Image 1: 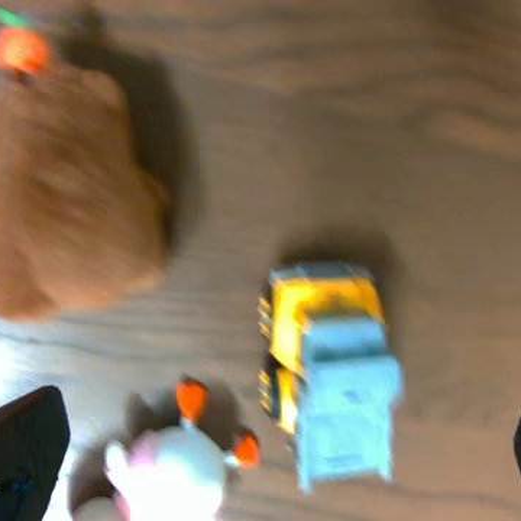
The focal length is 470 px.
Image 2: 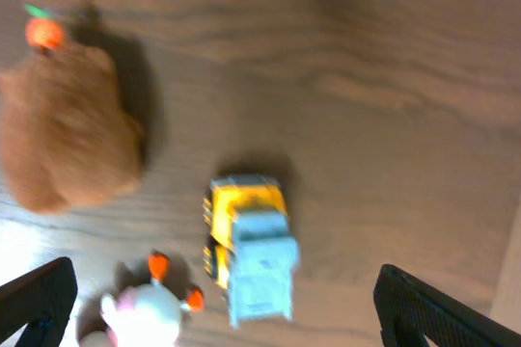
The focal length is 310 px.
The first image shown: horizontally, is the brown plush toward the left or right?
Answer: Left.
